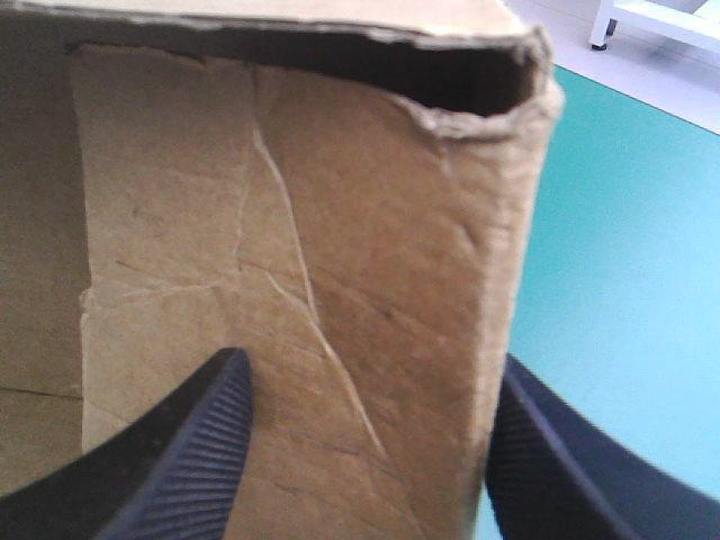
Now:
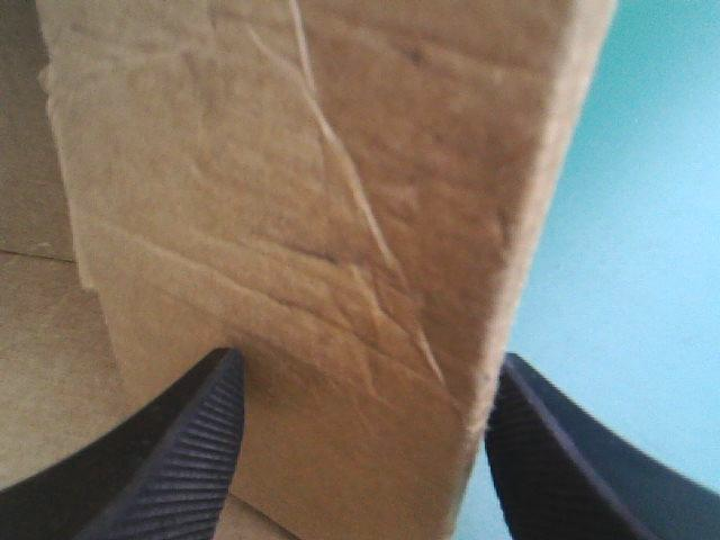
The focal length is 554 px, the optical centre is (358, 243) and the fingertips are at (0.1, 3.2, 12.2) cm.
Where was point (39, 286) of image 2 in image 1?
[71, 422]
